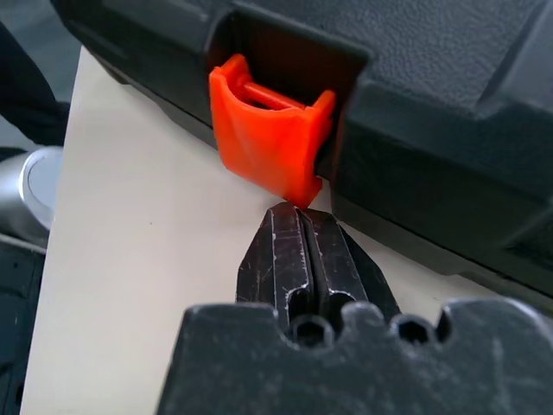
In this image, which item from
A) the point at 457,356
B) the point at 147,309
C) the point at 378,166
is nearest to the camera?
the point at 457,356

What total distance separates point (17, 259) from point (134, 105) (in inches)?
7.12

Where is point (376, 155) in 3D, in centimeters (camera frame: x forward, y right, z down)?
(6.3, 1.9, -0.9)

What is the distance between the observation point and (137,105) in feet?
0.488

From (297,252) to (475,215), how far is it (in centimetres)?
3.4

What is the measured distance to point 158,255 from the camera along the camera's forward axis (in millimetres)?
116

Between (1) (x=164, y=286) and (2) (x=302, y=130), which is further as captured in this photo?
(1) (x=164, y=286)

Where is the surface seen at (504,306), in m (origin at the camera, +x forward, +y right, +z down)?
(0.051, 0.035, 0.015)

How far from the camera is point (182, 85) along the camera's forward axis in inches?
3.44

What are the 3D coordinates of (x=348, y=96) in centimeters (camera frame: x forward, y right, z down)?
(6.7, 1.5, -2.1)

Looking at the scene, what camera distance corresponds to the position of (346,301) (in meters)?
0.060

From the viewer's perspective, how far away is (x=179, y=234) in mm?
118

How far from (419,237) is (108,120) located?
13.3cm

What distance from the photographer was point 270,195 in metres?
0.119

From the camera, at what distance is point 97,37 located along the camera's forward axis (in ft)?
0.333

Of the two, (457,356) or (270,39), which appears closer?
(457,356)

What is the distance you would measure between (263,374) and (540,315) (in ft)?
0.253

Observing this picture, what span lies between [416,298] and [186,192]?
84mm

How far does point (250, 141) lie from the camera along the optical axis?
72 millimetres

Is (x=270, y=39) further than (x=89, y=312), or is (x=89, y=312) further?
(x=89, y=312)

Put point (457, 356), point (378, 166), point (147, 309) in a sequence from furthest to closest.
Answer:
point (147, 309), point (378, 166), point (457, 356)

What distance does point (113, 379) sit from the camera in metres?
0.101
